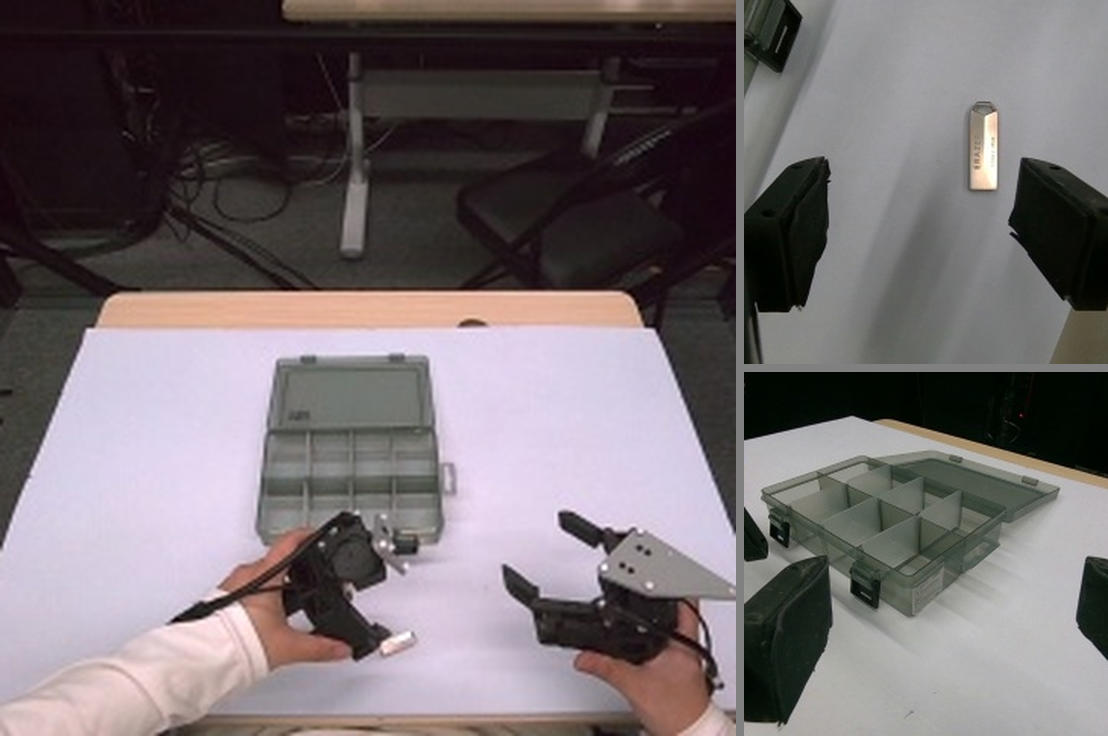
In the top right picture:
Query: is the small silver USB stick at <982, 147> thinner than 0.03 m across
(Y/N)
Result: Y
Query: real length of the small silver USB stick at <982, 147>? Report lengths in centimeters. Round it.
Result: 4
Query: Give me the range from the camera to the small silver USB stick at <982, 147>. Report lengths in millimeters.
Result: 144
